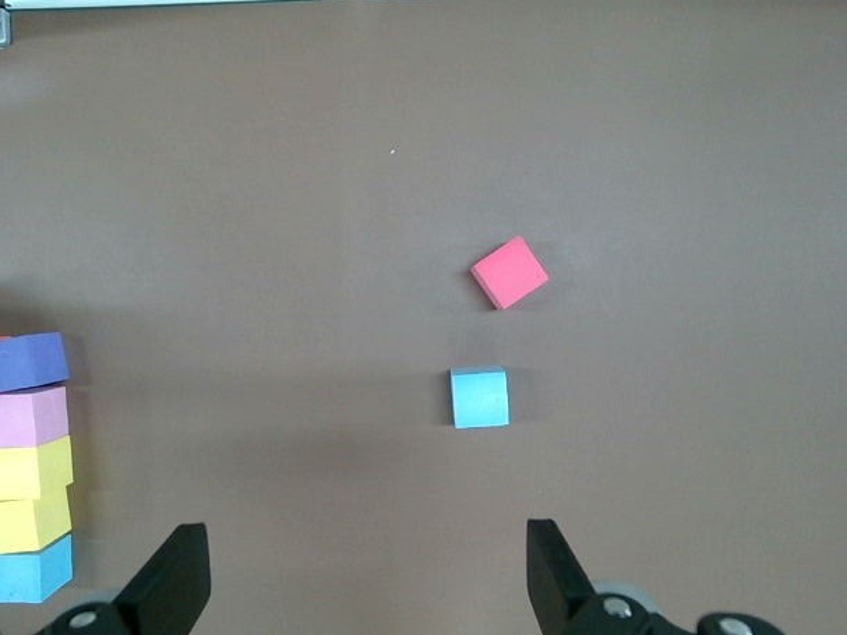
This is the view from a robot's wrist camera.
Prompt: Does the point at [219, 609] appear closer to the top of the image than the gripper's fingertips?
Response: no

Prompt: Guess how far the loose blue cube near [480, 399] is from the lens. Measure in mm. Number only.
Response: 597

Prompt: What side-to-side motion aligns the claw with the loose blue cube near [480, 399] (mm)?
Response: right by 100

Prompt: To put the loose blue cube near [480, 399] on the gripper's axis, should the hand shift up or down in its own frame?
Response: down

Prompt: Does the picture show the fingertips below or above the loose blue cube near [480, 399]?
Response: below

